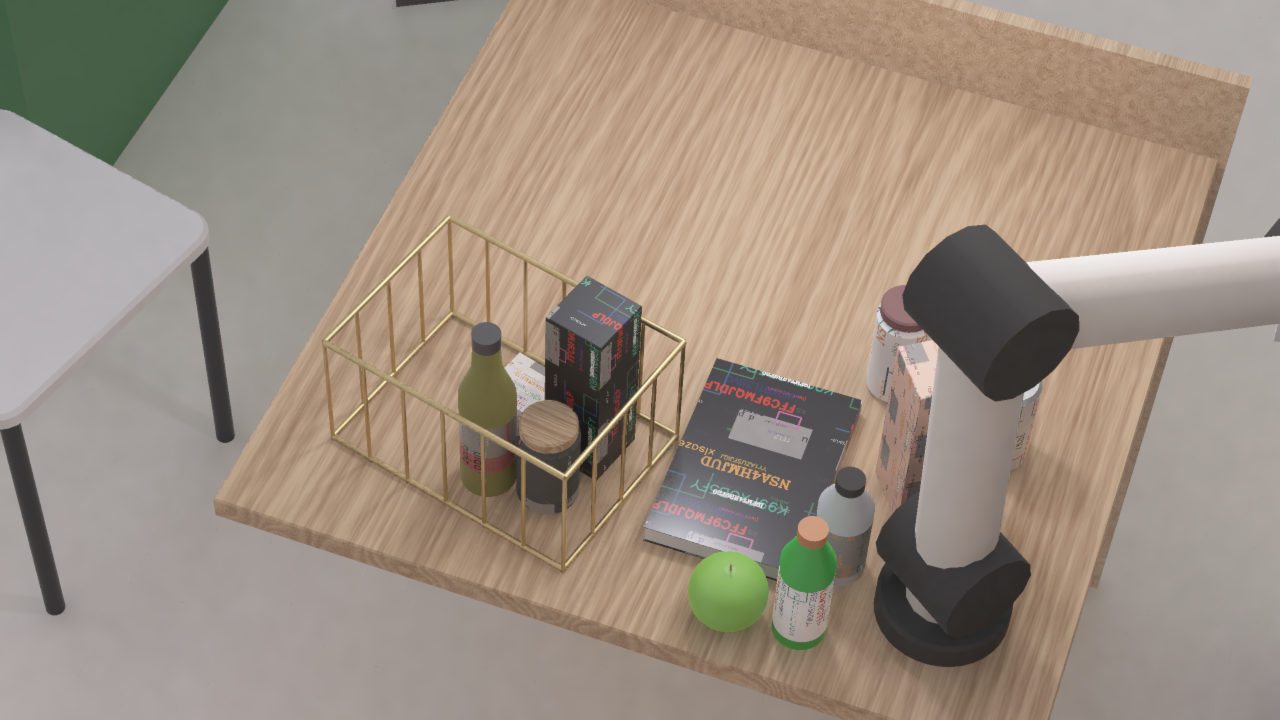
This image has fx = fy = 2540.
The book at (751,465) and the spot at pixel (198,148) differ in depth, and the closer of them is the book at (751,465).
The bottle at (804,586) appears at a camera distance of 8.1 feet.
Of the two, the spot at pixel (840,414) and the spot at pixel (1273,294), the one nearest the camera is the spot at pixel (1273,294).
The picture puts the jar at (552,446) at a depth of 8.4 feet.
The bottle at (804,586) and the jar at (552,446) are 1.0 feet apart.
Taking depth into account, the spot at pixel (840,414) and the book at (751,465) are 0.4 feet apart.
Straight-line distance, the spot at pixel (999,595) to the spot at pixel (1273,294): 1.4 feet.
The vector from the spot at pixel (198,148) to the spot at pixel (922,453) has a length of 6.5 feet.
